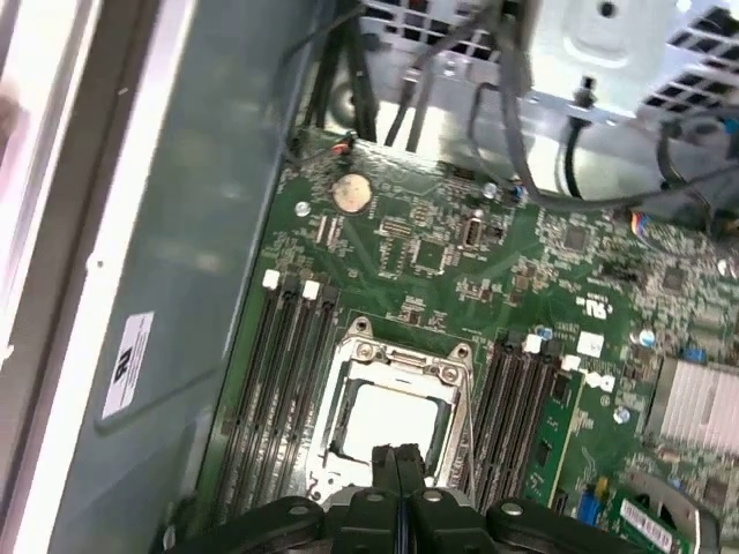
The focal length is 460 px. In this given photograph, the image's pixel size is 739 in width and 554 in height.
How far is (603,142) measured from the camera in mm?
262

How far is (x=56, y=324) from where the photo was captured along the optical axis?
0.09m

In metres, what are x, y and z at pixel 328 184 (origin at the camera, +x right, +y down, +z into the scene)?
(-0.020, -0.052, 0.243)

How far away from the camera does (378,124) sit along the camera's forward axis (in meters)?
0.26

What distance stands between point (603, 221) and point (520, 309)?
6.7cm

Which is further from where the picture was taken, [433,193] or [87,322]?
[433,193]

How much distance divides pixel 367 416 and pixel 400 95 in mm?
179

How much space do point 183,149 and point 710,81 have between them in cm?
24.2

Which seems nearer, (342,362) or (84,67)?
(84,67)

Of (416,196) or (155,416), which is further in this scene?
(416,196)

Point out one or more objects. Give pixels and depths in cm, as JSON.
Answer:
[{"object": "cpu", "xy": [393, 416], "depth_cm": 23.6}]

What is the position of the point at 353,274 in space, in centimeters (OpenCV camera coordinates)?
(-0.7, -0.4, 24.5)

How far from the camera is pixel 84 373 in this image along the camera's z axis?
9.4 cm

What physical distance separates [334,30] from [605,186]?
0.18 metres

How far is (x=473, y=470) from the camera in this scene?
24.1 cm

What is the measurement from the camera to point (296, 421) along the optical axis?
241 millimetres

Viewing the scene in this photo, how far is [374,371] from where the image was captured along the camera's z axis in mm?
237

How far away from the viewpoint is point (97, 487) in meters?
0.14
